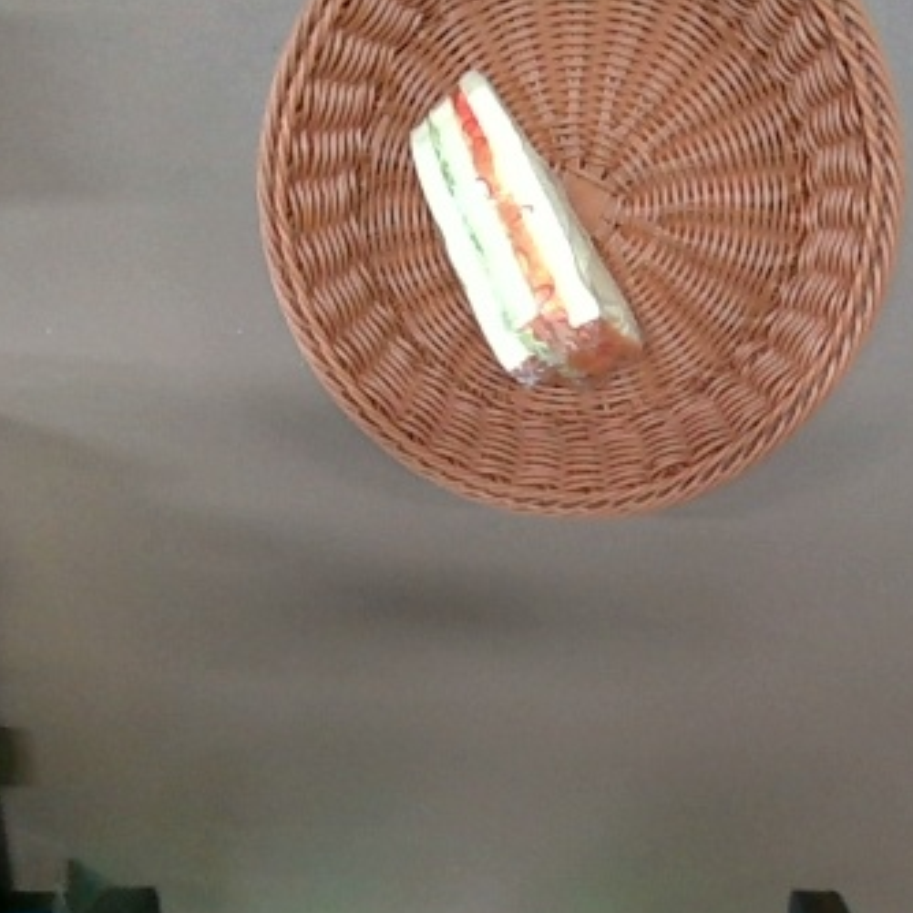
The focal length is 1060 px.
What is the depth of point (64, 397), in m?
0.584
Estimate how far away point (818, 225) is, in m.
0.515
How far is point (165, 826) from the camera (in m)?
0.685
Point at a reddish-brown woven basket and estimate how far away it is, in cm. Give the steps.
Position in the image: (747, 307)
Opposite edges: (261, 205), (900, 205)
Size in the image = 900 − 261 = 639 px
Physical size ≈ 29.5 cm
Distance from the camera = focal length × physical size ÷ size in the image = 1060 × 29.5 ÷ 639 = 48.9 cm
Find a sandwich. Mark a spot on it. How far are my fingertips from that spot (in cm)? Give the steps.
Where the fingertips would meet: pixel (483, 906), depth ≈ 16.3 cm
Sandwich: pixel (515, 239), depth ≈ 44.8 cm
Forward = object depth − fingertip depth = 44.8 − 16.3 = 28.5 cm
Right of the fingertips ≈ -0.8 cm
Down from the fingertips ≈ -19.1 cm
Straight-line distance = √(forward² + right² + down²) = √(28.5² + (-0.8)² + (-19.1)²) = 34.3 cm
